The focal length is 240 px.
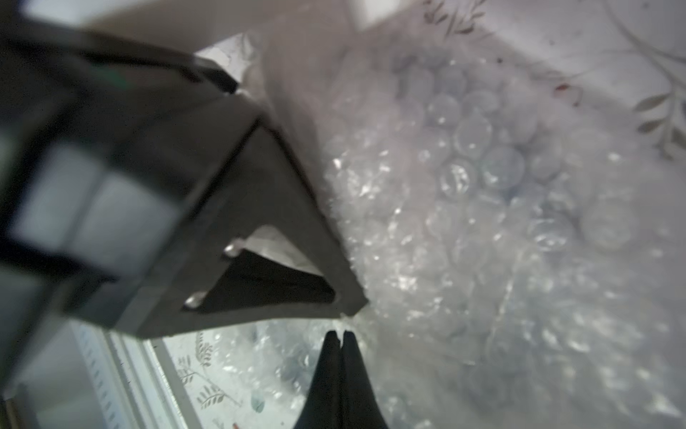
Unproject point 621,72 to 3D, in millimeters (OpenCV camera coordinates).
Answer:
(92, -42, 78)

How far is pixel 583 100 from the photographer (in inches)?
3.22

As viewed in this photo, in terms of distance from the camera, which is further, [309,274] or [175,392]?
[175,392]

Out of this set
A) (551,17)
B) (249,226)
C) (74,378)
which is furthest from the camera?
(74,378)

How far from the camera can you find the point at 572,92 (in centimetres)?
8.3

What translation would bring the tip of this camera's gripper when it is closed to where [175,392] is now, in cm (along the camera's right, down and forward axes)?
(-13.6, 8.9, 10.1)

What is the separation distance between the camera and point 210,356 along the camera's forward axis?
6.85 inches

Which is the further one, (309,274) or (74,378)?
(74,378)

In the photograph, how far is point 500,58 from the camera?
0.300 ft

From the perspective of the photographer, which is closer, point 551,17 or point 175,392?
point 551,17

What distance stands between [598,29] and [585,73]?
0.042ft

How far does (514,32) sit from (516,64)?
0.01 m

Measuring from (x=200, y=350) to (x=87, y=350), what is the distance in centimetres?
19.9

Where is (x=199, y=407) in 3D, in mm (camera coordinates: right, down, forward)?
(-107, 140, 182)

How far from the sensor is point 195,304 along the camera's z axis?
68mm

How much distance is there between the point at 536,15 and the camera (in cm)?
8.6

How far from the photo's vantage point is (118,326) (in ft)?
0.20

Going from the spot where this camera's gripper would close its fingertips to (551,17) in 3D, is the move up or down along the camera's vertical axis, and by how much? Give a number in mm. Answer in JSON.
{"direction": "up", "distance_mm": 114}

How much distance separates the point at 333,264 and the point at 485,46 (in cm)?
9.7

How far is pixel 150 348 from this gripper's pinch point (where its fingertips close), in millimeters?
210

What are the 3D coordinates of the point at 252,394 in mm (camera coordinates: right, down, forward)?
(-58, 112, 157)

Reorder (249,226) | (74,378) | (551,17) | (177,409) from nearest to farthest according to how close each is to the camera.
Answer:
(249,226) → (551,17) → (177,409) → (74,378)

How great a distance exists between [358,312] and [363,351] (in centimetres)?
1.6

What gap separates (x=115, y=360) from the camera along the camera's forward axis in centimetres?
23.7

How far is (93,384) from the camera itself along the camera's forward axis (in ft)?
0.85

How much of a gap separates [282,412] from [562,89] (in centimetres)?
20.1

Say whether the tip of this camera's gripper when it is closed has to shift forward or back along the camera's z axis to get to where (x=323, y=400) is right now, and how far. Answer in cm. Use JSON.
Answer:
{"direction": "back", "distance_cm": 3.2}
